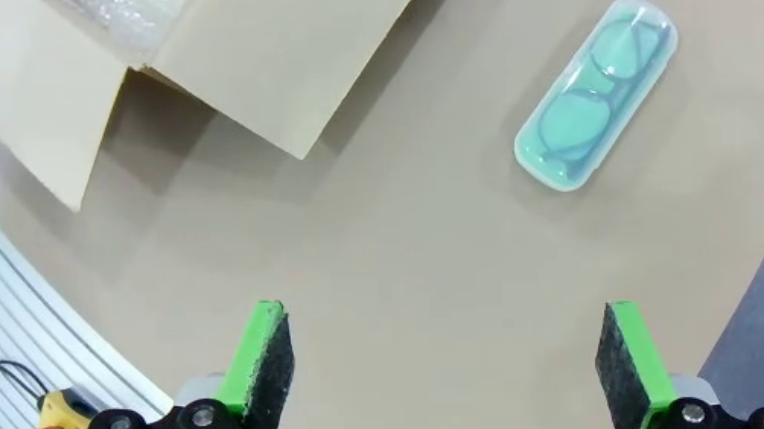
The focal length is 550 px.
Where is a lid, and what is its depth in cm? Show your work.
Pixel: (598, 90)
Edges: (564, 69), (631, 118)
Apparent span = √((631 - 564)² + (118 - 69)²) = 83 px
Real span ≈ 6.2 cm
Depth = focal length × real span / apparent span = 550 × 6.2 / 83 = 41.1 cm
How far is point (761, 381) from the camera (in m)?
1.19
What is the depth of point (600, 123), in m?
0.40
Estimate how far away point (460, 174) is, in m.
0.41
